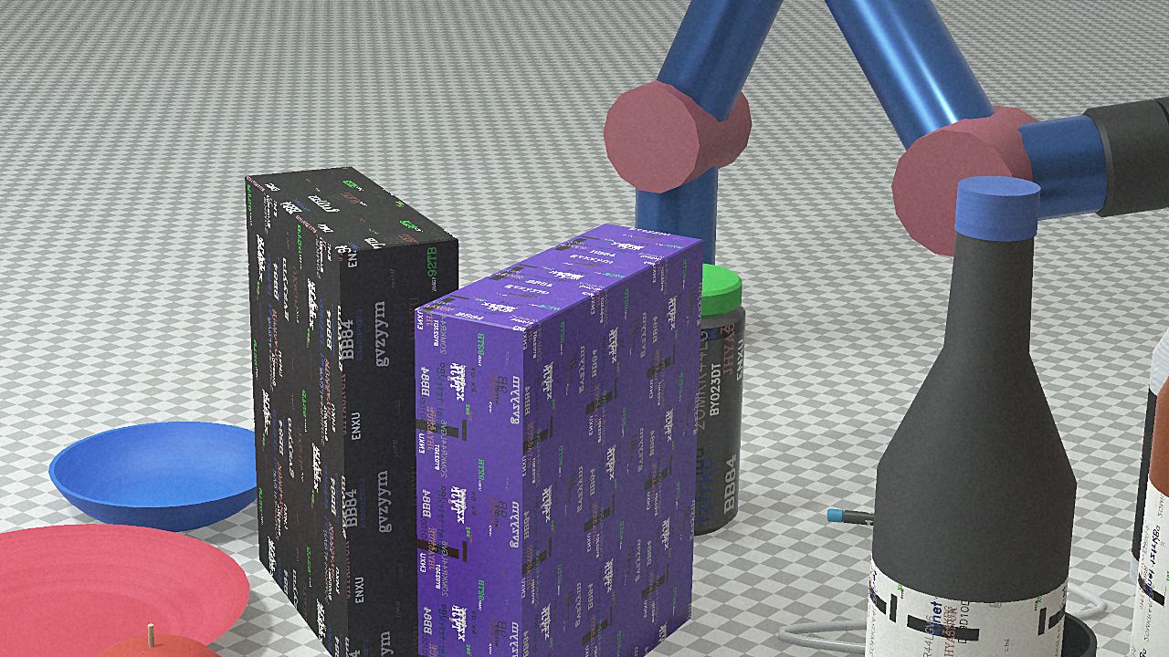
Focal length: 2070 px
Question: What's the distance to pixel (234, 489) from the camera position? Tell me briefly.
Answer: It's roughly 123.7 cm from the lens.

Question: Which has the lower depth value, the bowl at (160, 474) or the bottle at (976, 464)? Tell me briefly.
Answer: The bottle, it seems.

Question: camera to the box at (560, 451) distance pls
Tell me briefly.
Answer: Somewhere near 93.6 cm.

